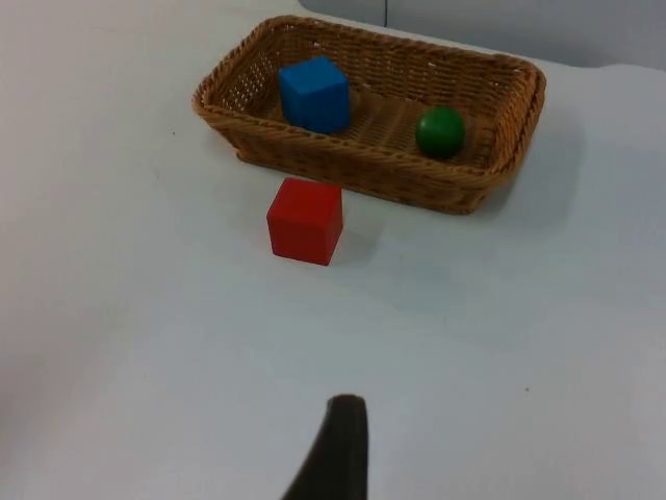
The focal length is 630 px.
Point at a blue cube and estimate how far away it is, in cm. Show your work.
Location: (313, 85)
Edges: (281, 99), (349, 92)
Size in pixels = √((349 − 281)² + (99 − 92)²) = 68 px
True size ≈ 6.5 cm
Distance = focal length × true size ÷ size in pixels = 630 × 6.5 ÷ 68 = 60.2 cm
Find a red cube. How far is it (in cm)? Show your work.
Location: (304, 218)
Edges: (297, 259), (312, 181)
Size in pixels = √((312 − 297)² + (259 − 181)²) = 79 px
True size ≈ 6.5 cm
Distance = focal length × true size ÷ size in pixels = 630 × 6.5 ÷ 79 = 51.8 cm
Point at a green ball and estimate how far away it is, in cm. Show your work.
Location: (440, 129)
Edges: (416, 132), (464, 132)
Size in pixels = 464 − 416 = 48 px
True size ≈ 4.2 cm
Distance = focal length × true size ÷ size in pixels = 630 × 4.2 ÷ 48 = 55.1 cm
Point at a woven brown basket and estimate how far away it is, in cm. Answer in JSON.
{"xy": [401, 77], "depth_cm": 64.1}
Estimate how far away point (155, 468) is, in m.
0.41
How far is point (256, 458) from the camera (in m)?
0.41
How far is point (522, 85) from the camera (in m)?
0.59
